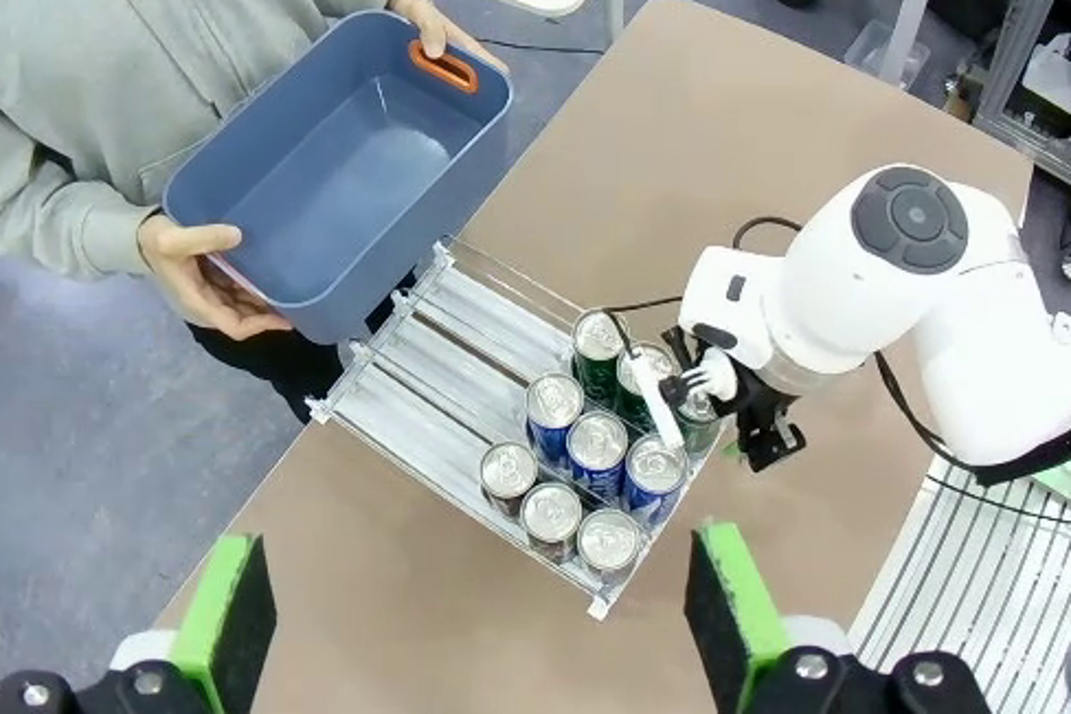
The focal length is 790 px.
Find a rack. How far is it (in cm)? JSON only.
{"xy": [431, 389], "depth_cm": 84.4}
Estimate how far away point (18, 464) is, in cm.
185.7
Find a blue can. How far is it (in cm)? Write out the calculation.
Location: (598, 440)
Opposite edges: (569, 458), (624, 458)
Span in the image = 624 − 569 = 55 px
Physical span ≈ 4.6 cm
Depth = focal length × physical span / span in the image = 790 × 4.6 / 55 = 66.1 cm
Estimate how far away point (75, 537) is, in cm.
174.5
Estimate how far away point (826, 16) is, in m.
2.22
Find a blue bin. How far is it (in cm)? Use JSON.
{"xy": [369, 150], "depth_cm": 76.4}
